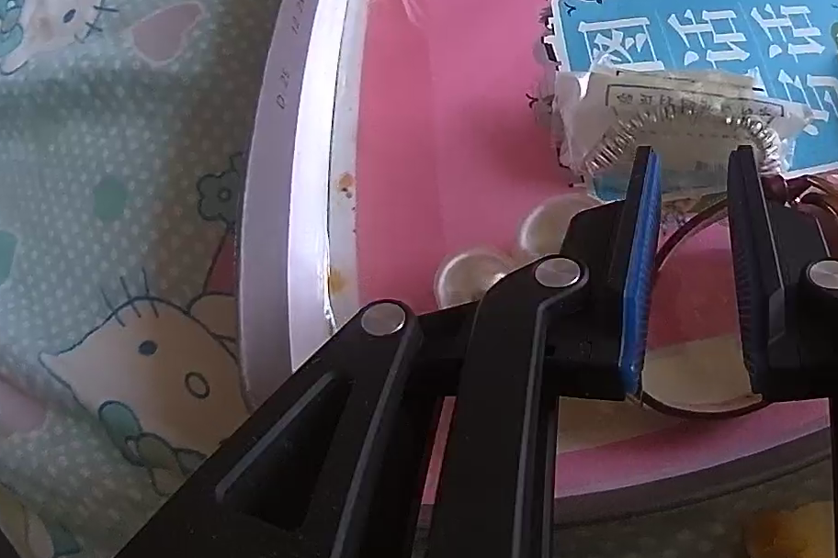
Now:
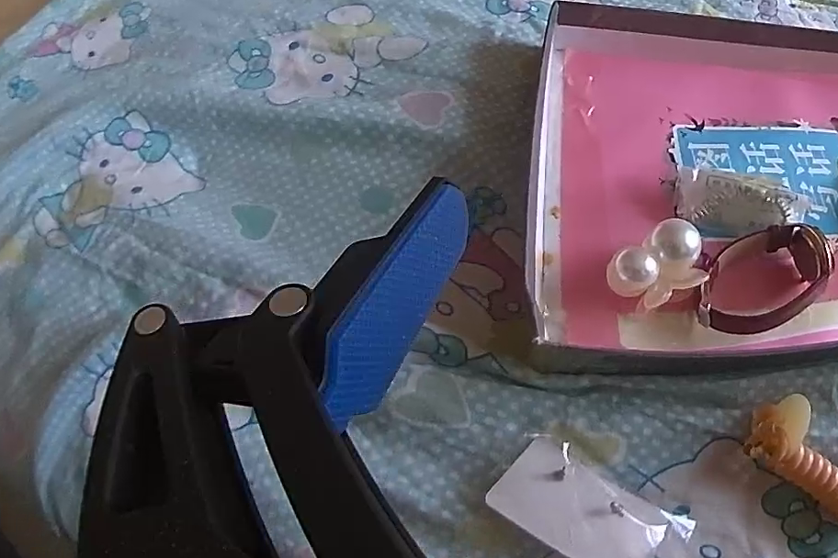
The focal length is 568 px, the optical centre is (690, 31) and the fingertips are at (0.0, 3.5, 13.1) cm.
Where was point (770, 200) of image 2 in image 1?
[732, 121]
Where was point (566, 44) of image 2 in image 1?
out of view
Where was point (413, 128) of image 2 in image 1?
[143, 70]
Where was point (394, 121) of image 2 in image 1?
[120, 64]
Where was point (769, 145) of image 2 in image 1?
[718, 12]
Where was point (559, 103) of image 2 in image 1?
out of view
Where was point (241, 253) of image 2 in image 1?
out of view
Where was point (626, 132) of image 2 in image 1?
[474, 17]
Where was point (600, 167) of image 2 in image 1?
[428, 85]
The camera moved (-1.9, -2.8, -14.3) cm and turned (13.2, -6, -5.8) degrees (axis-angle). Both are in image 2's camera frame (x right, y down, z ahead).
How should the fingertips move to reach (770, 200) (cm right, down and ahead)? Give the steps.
In image 1: (732, 121)
Lens distortion: too large to triangulate
Depth: about 28.6 cm
Right of the camera: about 4.2 cm
Down from the camera: about 8.9 cm
Offset = (right, down, depth) - fingertips = (4.2, 8.9, 28.6) - (0.0, 3.5, 13.1) = (4.2, 5.4, 15.5) cm
Would the fingertips close on that exact spot? no
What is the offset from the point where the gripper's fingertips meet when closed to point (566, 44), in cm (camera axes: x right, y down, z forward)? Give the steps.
In image 1: out of view, so can't triangulate
Depth: about 37.2 cm
Right of the camera: about -8.3 cm
Down from the camera: about 0.9 cm
Offset = (right, down, depth) - fingertips = (-8.3, 0.9, 37.2) - (0.0, 3.5, 13.1) = (-8.3, -2.6, 24.1) cm
Would the fingertips close on that exact spot? no
